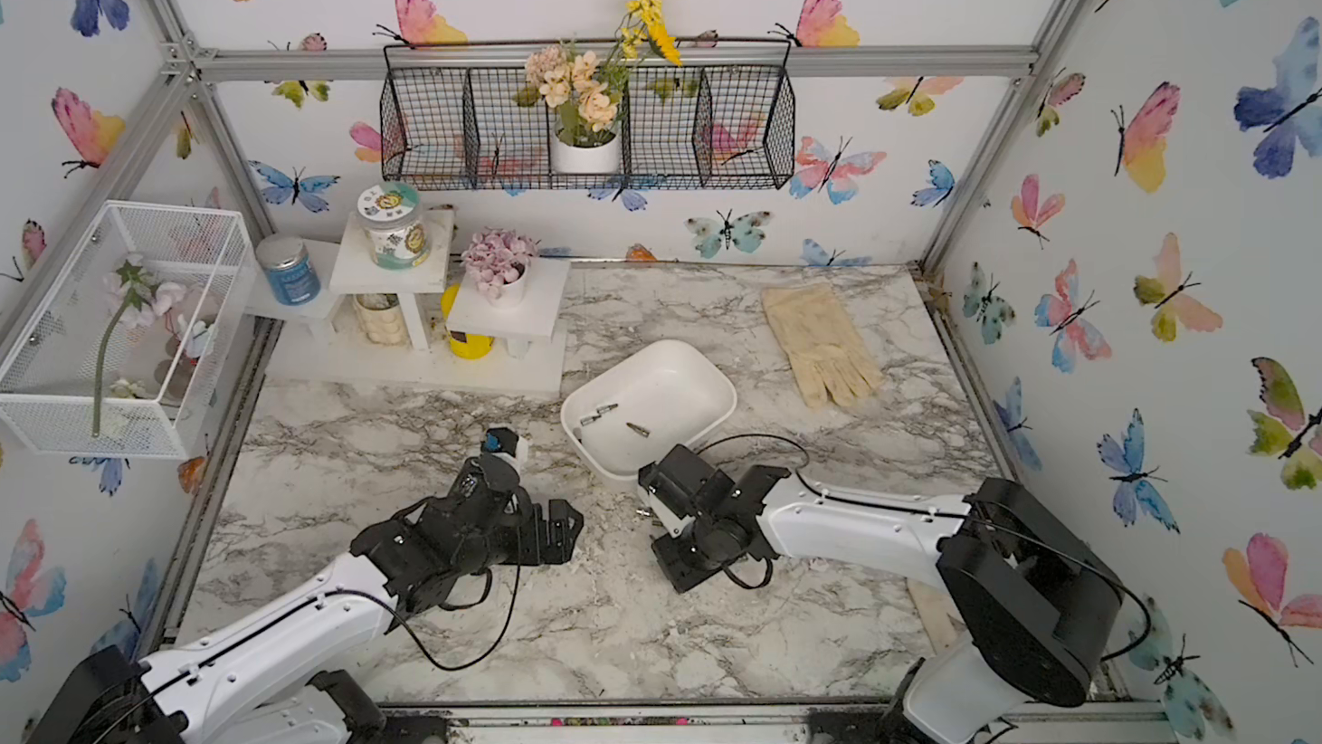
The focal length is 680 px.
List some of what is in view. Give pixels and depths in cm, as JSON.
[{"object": "green lidded jar", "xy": [397, 236], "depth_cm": 86.6}, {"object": "white tiered wooden shelf", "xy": [425, 328], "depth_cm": 107.0}, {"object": "yellow plastic bottle", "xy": [468, 347], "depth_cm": 105.5}, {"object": "cream bubble pot with succulent", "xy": [380, 312], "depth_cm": 104.7}, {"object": "blue can", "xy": [292, 279], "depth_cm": 92.2}, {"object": "white pot pink flowers", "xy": [498, 260], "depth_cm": 88.6}]
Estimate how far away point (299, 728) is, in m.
0.592
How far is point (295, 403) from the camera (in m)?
1.060
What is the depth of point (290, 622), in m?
0.506
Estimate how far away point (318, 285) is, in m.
0.987
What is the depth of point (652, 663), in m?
0.819
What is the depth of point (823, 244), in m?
1.228
